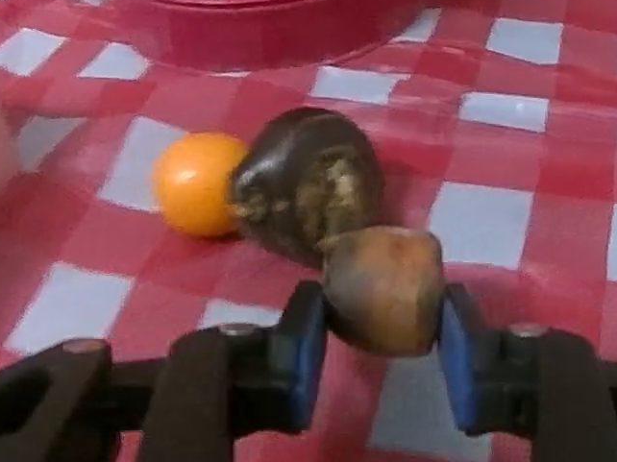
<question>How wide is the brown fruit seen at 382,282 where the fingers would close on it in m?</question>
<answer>0.022</answer>
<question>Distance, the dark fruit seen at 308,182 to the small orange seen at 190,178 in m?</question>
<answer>0.038</answer>
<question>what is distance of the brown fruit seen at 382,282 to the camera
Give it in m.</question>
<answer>0.128</answer>
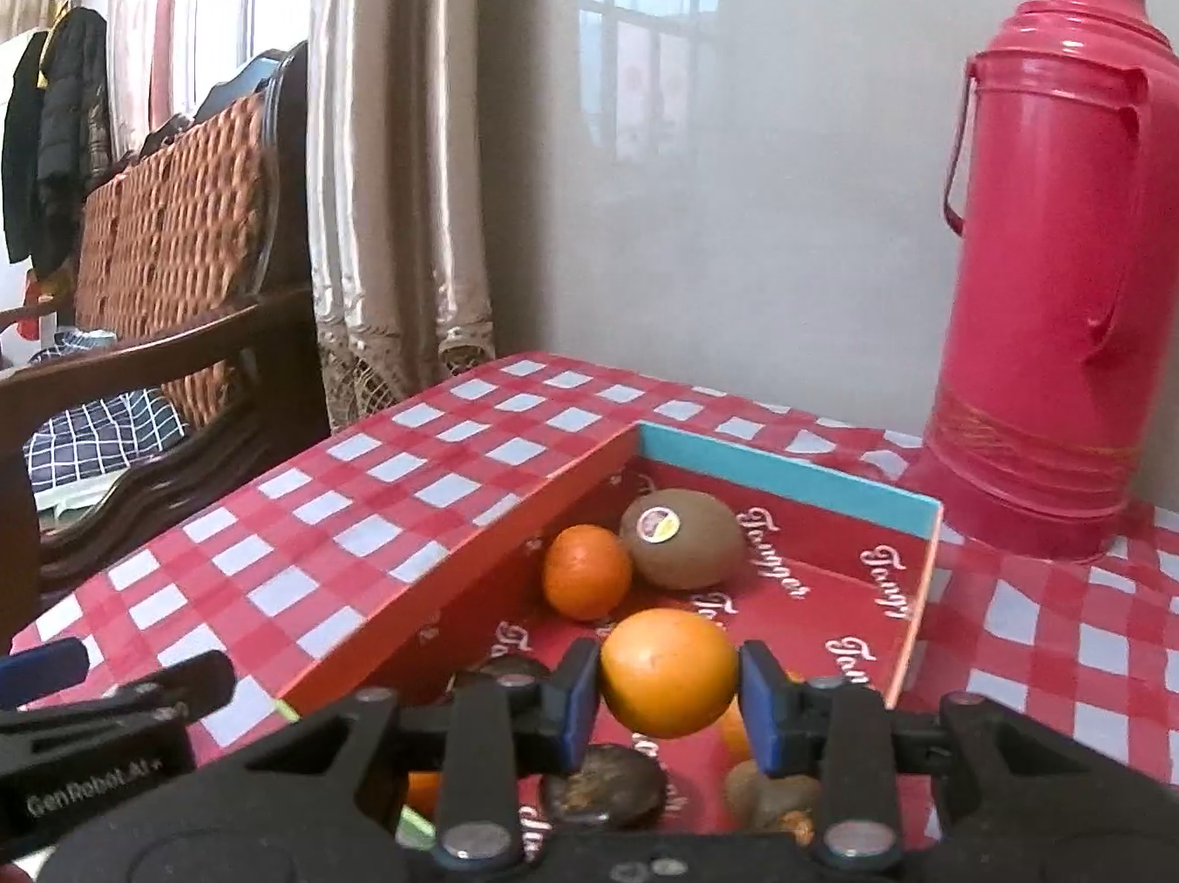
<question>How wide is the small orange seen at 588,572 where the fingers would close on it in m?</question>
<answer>0.040</answer>
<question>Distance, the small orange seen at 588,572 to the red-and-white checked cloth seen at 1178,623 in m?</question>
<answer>0.328</answer>
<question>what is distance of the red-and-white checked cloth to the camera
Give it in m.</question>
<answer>0.282</answer>
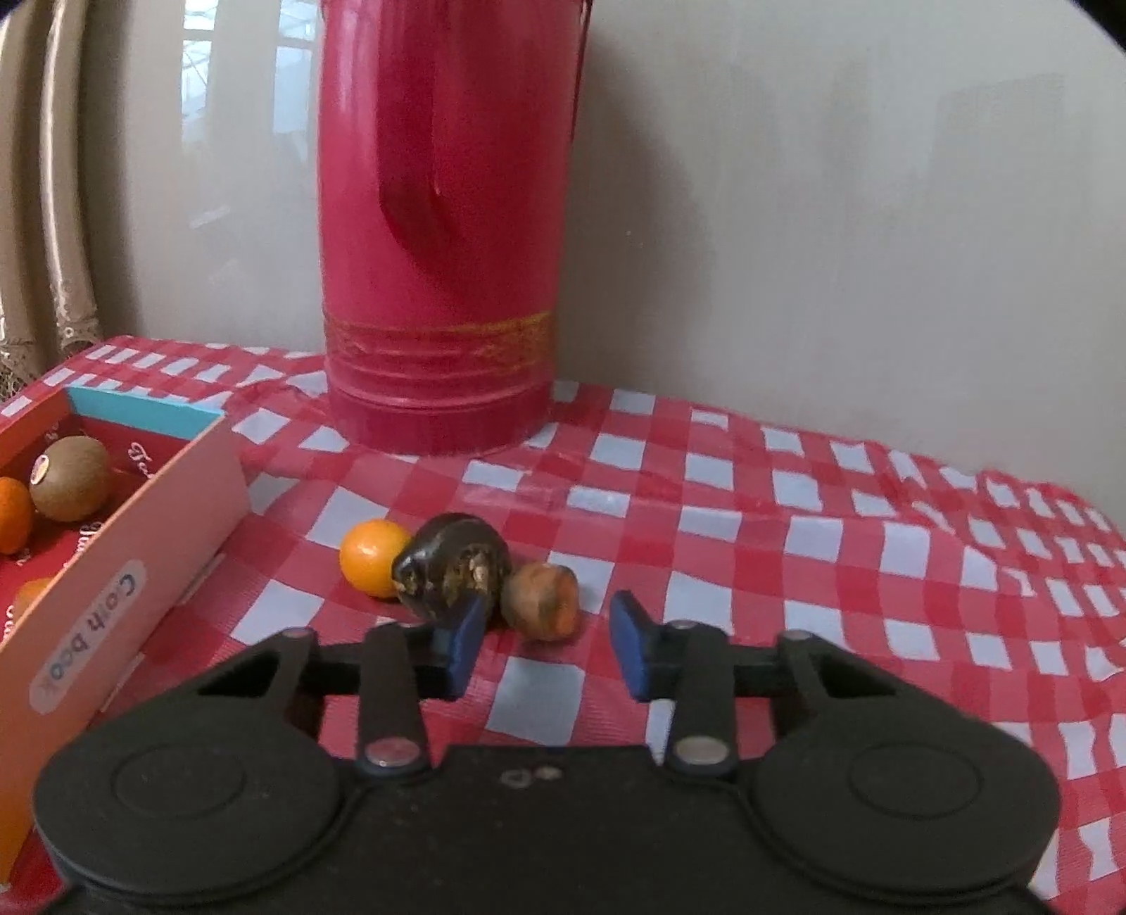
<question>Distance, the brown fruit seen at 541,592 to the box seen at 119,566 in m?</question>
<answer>0.165</answer>
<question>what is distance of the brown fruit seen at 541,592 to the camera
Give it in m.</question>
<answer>0.185</answer>
